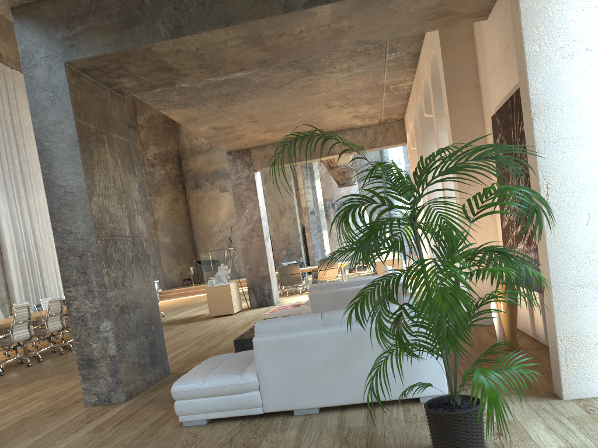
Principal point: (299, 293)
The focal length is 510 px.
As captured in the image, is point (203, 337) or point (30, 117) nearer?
point (203, 337)

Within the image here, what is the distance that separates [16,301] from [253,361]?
14.3 m

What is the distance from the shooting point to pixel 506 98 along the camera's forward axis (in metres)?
4.95

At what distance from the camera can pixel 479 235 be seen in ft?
19.9

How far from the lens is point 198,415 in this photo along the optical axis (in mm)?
3923

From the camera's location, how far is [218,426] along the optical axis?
12.6 ft

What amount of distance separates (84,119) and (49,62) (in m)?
0.57

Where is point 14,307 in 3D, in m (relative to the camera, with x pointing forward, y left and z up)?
(8.32, 4.61, -0.23)

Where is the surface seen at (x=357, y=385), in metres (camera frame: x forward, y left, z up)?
(3.71, -0.42, -0.67)

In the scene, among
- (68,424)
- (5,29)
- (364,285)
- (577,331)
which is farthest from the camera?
(5,29)

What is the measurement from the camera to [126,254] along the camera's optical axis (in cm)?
545

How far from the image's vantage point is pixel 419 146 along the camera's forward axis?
9.95m

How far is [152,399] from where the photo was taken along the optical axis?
4961 millimetres

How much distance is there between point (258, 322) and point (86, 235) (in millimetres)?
2136

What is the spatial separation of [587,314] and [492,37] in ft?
10.8

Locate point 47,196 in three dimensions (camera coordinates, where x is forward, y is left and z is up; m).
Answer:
(4.94, 2.42, 0.93)

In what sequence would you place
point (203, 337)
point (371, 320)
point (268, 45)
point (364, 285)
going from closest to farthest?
1. point (371, 320)
2. point (268, 45)
3. point (364, 285)
4. point (203, 337)

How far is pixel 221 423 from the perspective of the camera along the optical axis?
390cm

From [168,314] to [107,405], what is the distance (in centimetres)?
1008

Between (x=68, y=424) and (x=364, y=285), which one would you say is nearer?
(x=68, y=424)

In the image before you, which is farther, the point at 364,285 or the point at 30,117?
the point at 30,117

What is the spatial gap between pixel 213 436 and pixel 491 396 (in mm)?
2035

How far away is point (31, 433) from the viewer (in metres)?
4.41
